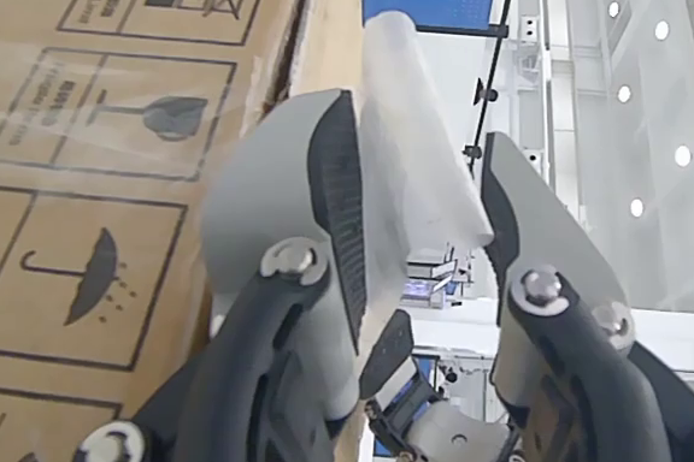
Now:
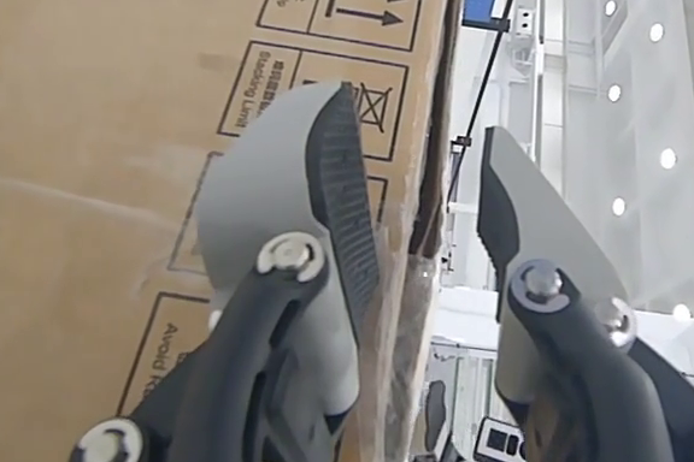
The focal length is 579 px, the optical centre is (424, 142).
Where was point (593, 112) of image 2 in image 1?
[604, 115]
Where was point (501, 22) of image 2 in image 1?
[500, 28]
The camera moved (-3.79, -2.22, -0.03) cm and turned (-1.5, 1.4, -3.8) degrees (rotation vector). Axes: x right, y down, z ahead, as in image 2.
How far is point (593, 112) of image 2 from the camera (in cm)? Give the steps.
Match in image 1: (604, 115)
Lens distortion: small
With the camera's turn undone = (604, 115) rotated by (1.5, -1.4, 3.8) degrees = (591, 112)
Disparity in x = 591 - 593 = -2 px, too small to triangulate
Depth by eye ≈ 1079.8 cm
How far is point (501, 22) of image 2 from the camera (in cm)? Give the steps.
Match in image 1: (500, 28)
Lens distortion: small
With the camera's turn undone = (500, 28) rotated by (1.5, -1.4, 3.8) degrees = (494, 17)
Disparity in x = 494 - 501 = -7 px, too small to triangulate
Depth by eye ≈ 323.0 cm
